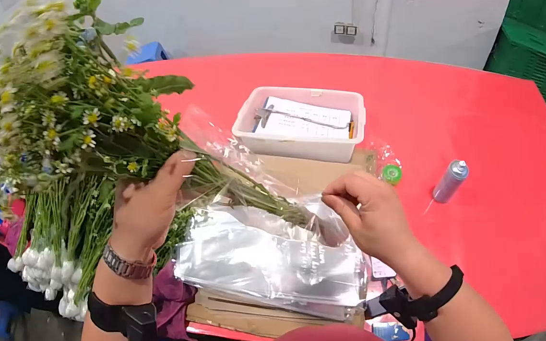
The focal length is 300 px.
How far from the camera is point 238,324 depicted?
712mm

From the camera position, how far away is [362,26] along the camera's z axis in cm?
203.5

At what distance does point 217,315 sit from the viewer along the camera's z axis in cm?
72.9

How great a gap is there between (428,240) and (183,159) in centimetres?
84.8

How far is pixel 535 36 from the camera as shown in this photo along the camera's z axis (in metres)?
1.424

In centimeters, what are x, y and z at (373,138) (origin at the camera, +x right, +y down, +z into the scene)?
(34.6, -11.2, 98.4)

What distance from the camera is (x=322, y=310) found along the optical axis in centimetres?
64.8

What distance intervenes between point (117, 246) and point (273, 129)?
0.763 metres

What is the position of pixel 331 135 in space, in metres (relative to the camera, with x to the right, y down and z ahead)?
(0.197, -0.121, 0.980)

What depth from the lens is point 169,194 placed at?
0.852 ft

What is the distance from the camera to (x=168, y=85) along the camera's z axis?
0.847 ft

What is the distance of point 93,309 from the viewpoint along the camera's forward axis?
253mm

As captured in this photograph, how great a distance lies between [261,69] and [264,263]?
1530 millimetres

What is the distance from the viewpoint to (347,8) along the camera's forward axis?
1937 mm

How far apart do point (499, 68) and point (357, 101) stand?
5.483ft

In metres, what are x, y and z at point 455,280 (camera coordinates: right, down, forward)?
(0.227, 0.138, 0.302)

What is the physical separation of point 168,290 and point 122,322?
1.763 ft

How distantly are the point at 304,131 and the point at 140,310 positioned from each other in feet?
2.661
